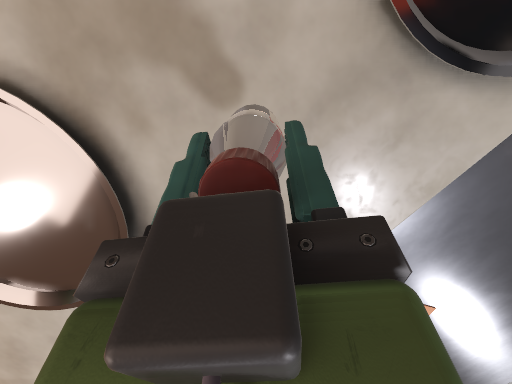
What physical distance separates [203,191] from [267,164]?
1.06 inches

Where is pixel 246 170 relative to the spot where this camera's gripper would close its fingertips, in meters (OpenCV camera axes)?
(0.001, 0.023, -0.070)

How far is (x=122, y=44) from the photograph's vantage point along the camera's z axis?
24.9cm

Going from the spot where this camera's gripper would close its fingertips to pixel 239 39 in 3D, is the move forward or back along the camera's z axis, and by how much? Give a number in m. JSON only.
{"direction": "forward", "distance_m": 0.089}

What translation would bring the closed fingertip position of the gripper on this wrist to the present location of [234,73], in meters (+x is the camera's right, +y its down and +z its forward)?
(-0.019, -0.100, 0.103)

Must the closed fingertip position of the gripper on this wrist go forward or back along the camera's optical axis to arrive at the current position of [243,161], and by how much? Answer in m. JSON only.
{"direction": "back", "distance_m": 0.071}

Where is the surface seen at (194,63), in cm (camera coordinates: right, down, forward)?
(-6.7, -14.0, 25.5)

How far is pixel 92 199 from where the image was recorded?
12.86 inches

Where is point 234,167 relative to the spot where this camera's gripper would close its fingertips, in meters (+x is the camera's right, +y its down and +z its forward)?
(-0.003, 0.022, -0.070)

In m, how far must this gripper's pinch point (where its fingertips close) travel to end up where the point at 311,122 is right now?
0.15

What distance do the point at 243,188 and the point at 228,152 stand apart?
17 mm

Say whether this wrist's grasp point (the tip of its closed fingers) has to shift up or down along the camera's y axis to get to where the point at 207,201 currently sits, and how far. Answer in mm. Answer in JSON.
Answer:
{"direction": "down", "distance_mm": 34}

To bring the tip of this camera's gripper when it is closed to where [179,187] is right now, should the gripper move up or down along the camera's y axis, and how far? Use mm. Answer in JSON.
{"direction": "down", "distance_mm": 29}

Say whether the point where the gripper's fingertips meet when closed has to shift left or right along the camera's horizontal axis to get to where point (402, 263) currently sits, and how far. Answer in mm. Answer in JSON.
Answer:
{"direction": "right", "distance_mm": 43}

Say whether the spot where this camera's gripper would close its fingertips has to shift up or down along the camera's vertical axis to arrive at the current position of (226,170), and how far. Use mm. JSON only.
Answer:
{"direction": "down", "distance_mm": 23}

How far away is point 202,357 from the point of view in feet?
0.11

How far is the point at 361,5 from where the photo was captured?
0.23m

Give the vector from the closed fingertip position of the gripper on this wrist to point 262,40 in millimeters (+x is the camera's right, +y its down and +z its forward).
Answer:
(11, -127, 89)

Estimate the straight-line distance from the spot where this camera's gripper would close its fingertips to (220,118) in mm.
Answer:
141
